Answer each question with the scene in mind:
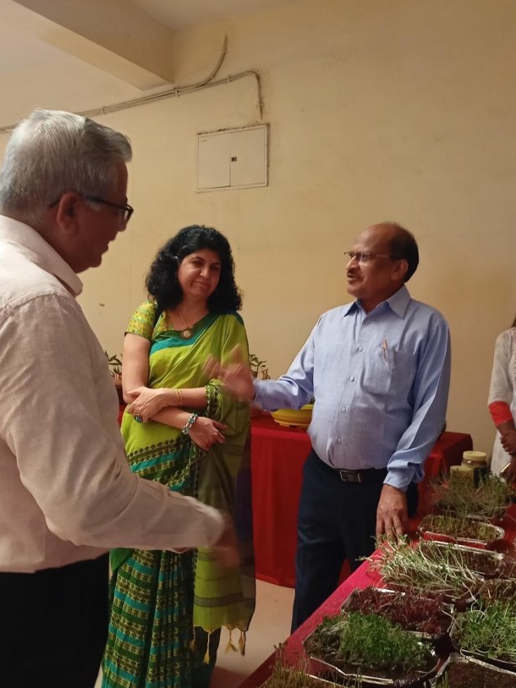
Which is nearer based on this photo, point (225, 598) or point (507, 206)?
point (225, 598)

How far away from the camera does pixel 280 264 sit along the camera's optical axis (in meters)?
4.38

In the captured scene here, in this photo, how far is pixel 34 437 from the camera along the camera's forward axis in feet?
3.04

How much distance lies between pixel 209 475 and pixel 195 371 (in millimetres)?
380

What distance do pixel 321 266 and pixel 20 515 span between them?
3.36 metres

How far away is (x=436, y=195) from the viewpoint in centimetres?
377

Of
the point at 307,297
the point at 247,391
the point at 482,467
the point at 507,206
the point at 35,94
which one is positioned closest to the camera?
the point at 247,391

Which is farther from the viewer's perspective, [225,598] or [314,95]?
[314,95]

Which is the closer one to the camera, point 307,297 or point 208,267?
point 208,267

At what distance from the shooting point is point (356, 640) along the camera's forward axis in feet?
3.58

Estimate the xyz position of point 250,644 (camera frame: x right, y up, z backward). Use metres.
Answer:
(-0.03, -1.40, -2.78)

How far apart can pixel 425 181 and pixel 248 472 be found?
2.32m

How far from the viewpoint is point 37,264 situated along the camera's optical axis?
3.47 feet

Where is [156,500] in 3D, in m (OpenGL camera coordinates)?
(-0.18, -0.27, -1.05)

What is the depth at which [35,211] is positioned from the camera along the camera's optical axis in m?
1.09

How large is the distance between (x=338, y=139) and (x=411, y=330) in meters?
2.41

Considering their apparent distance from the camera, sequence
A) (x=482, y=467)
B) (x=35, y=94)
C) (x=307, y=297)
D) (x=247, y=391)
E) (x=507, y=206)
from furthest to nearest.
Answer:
(x=35, y=94) → (x=307, y=297) → (x=507, y=206) → (x=482, y=467) → (x=247, y=391)

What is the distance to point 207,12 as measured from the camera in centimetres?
442

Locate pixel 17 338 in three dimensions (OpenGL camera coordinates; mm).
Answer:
(-364, 9, -929)

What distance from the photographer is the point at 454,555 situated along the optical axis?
155cm

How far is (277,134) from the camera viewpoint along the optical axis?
4334mm

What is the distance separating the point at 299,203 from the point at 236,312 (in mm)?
2071

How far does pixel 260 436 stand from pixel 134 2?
320 centimetres
